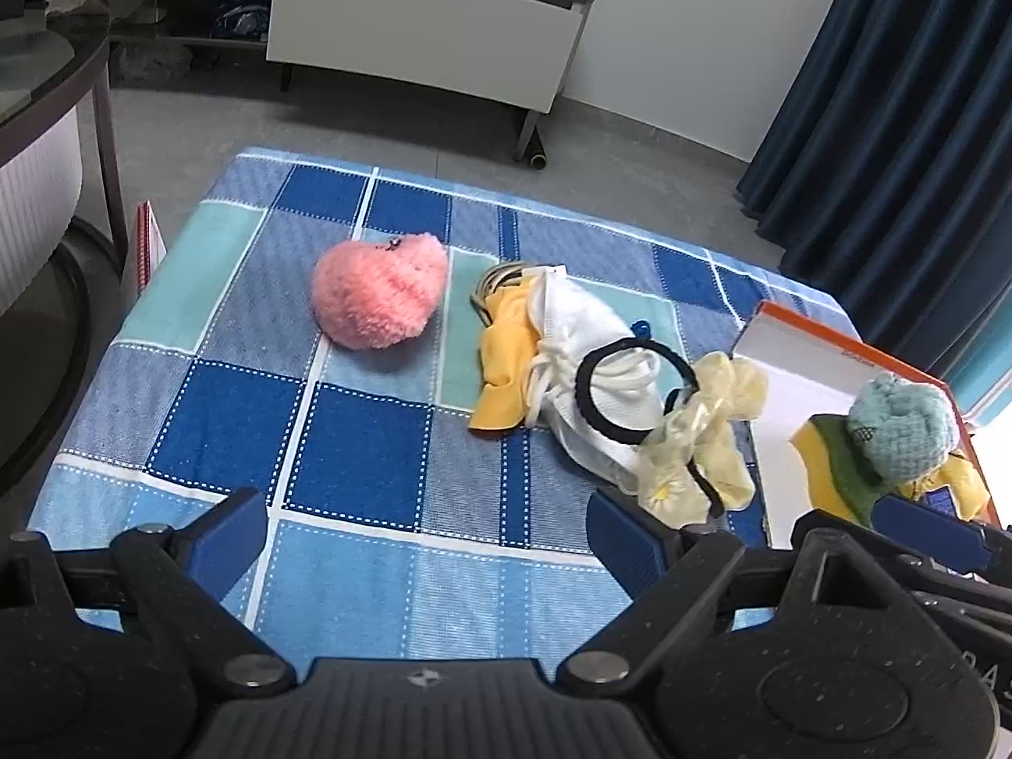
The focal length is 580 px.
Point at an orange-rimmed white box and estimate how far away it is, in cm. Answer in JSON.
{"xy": [820, 338], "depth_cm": 34.8}
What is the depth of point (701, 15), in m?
1.265
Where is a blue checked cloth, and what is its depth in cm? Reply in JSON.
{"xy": [353, 455], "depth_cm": 26.1}
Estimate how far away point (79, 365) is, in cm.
67.1
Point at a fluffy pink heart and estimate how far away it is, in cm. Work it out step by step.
Pixel: (379, 291)
Endpoints: (309, 296), (445, 289)
Apparent span = √((445 - 309)² + (296 - 289)²) = 136 px
True span ≈ 6.8 cm
Distance = focal length · true span / apparent span = 580 · 6.8 / 136 = 29.0 cm
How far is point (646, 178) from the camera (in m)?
1.446
